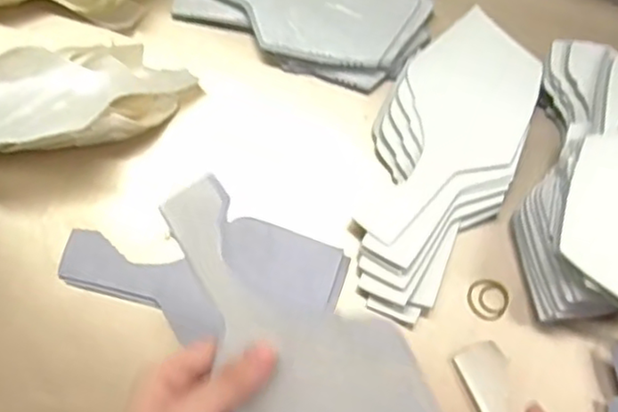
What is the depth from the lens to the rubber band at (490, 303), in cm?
45.2
